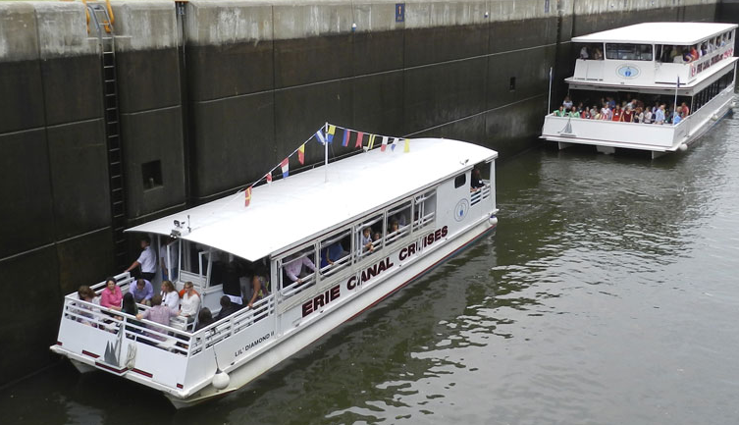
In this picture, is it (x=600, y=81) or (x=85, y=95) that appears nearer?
(x=85, y=95)

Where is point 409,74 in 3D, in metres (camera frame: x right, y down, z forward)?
(1.16, -3.98, 22.80)

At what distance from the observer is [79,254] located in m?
13.3

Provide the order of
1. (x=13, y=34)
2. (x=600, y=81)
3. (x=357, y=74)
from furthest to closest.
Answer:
(x=600, y=81) → (x=357, y=74) → (x=13, y=34)

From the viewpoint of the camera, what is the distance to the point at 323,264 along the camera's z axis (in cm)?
1469

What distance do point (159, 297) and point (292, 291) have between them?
2.30 meters

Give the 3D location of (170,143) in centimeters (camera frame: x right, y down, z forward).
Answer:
(-370, -128, 1476)

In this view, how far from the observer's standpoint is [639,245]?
19568mm

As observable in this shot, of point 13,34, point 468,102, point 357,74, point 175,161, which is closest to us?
point 13,34

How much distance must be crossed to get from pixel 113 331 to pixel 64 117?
355cm

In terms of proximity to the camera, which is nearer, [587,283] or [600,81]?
[587,283]

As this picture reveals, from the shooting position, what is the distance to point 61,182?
12.8 meters

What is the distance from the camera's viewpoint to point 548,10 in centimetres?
3075

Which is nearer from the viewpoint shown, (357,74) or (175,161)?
(175,161)

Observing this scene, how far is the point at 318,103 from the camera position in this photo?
1892 cm

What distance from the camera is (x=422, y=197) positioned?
17.1 metres

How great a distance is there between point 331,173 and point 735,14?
53.0 m

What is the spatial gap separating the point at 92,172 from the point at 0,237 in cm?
195

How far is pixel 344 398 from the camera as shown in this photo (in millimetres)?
12661

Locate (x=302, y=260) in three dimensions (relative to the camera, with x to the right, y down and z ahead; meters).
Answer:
(-1.16, 0.84, 13.84)

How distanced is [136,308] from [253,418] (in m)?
2.62

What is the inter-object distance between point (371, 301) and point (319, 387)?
10.3 ft

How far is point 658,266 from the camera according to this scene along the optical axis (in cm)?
1813
